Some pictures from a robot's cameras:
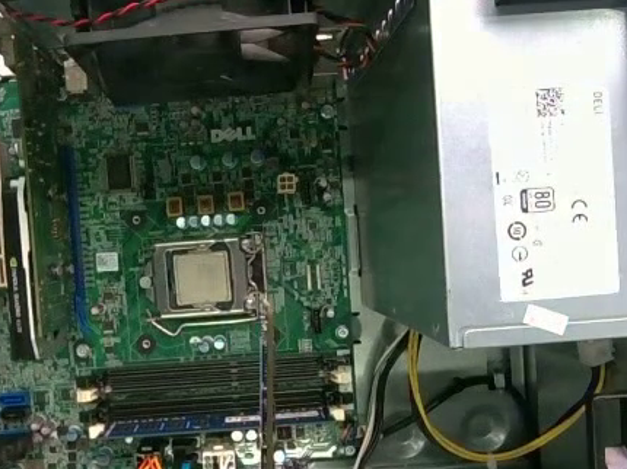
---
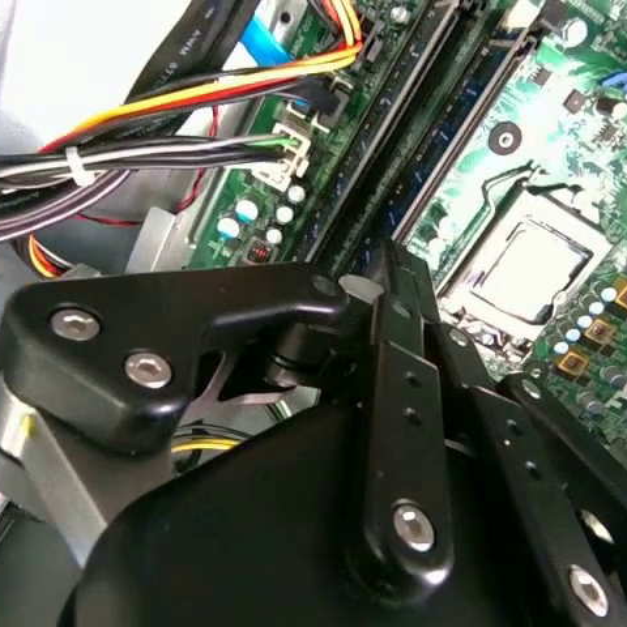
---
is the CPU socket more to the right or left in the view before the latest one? Left
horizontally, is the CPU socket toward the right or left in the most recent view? Right
